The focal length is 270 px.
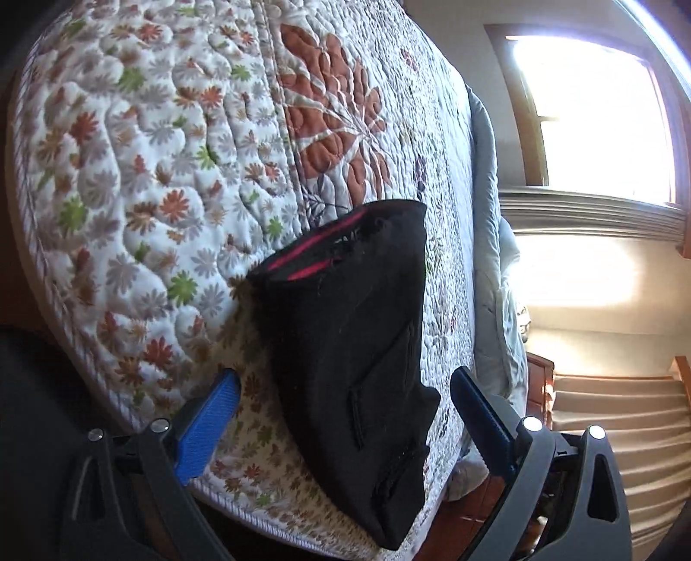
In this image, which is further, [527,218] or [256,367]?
[527,218]

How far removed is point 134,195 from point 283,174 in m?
0.092

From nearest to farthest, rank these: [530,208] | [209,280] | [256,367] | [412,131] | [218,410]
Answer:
[218,410] → [209,280] → [256,367] → [412,131] → [530,208]

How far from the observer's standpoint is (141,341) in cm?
8.3

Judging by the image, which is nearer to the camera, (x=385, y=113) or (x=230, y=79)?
(x=230, y=79)

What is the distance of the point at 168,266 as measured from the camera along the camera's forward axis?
9.0 cm

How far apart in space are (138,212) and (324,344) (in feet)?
0.348

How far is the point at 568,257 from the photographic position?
155.1 centimetres

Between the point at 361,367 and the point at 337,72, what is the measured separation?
9.47 inches

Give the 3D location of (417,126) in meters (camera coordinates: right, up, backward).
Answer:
(0.117, 0.272, -0.358)

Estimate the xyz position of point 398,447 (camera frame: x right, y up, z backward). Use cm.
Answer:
(7.1, -20.5, -30.6)

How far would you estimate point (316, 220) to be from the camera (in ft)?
0.579

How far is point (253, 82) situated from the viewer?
0.112m

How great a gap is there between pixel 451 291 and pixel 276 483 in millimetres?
555

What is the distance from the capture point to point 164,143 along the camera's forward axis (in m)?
0.080

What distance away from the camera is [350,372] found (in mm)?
168

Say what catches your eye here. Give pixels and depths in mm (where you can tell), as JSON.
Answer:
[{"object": "flowered quilt", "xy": [143, 173], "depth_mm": 75}, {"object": "wooden dresser", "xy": [539, 389], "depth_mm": 1435}, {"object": "grey duvet", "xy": [487, 259], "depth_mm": 1001}, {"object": "bright window", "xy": [595, 112]}]

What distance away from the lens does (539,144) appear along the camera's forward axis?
134.7 cm
